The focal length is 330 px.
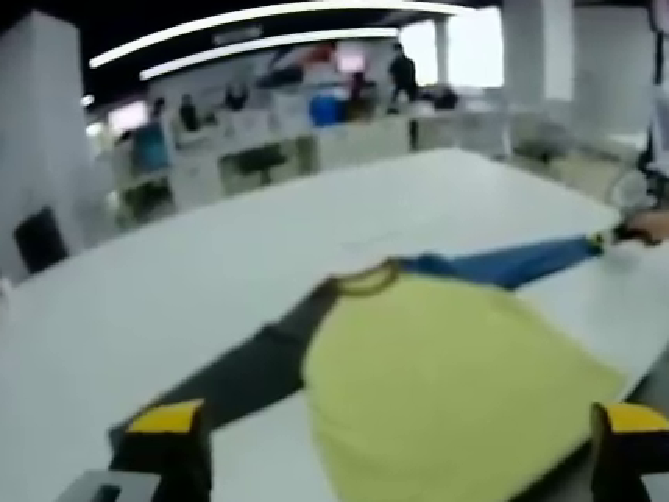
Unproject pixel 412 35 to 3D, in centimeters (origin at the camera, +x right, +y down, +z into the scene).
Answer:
(137.2, -446.8, 565.1)

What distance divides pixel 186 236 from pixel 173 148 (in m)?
1.604

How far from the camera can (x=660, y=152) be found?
58.3 cm

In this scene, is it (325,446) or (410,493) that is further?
(325,446)

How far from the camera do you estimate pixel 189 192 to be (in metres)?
2.326

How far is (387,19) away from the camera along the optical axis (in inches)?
223.92

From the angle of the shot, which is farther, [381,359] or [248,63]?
[248,63]

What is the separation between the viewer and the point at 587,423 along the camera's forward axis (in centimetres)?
25.4

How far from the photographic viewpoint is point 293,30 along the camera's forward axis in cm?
568.1

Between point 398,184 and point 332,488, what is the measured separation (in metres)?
0.899

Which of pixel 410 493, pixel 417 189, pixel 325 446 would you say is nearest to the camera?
pixel 410 493

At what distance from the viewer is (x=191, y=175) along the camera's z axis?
2.282 meters

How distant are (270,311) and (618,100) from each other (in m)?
5.388

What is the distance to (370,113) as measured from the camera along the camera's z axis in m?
2.622

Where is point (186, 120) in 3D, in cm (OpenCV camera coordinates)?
(-315.4, -265.2, 601.4)

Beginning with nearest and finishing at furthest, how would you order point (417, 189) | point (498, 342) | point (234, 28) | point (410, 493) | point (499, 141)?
point (410, 493)
point (498, 342)
point (417, 189)
point (499, 141)
point (234, 28)

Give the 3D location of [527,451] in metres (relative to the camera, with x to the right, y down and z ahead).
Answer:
(0.192, 0.210, 0.255)

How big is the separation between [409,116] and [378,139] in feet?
1.200

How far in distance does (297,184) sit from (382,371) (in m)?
0.890

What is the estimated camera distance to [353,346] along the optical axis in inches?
17.65

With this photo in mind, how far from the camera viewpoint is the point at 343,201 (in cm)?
95.6

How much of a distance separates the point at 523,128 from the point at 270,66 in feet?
16.728

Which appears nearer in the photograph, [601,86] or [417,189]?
[417,189]
